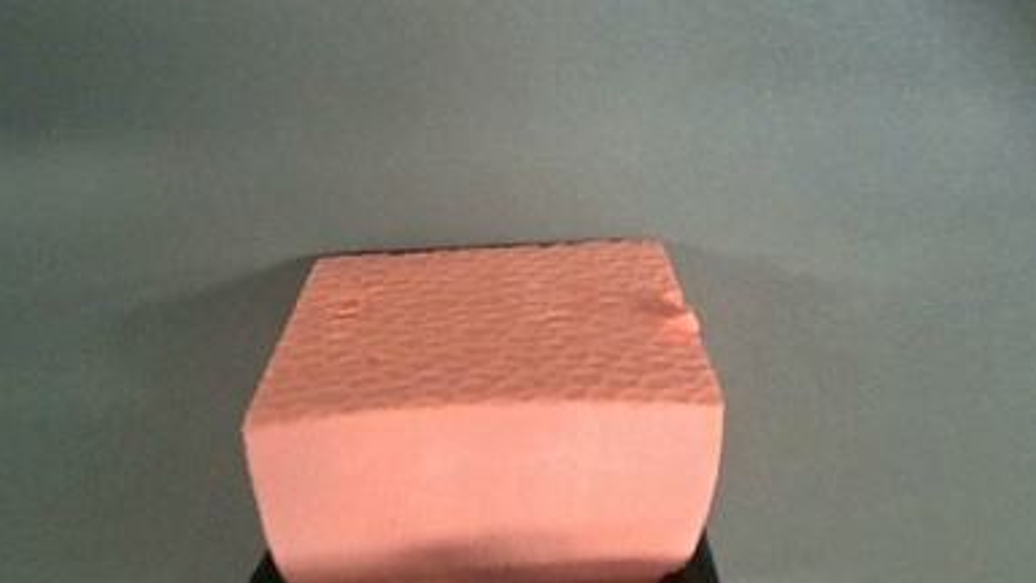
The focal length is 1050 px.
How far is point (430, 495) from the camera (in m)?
0.126
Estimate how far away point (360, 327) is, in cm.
14.7
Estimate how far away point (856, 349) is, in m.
0.190
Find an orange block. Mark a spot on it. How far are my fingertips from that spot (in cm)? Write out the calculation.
Where the fingertips would meet: pixel (493, 557), depth ≈ 16.4 cm
Orange block: pixel (486, 427), depth ≈ 12.4 cm
Forward = object depth - fingertip depth = 12.4 - 16.4 = -4.0 cm
Right of the fingertips ≈ 0.2 cm
Down from the fingertips ≈ -3.0 cm
Total distance = sqrt(forward^2 + right^2 + down^2) = sqrt((-4.0)^2 + 0.2^2 + (-3.0)^2) = 5.0 cm
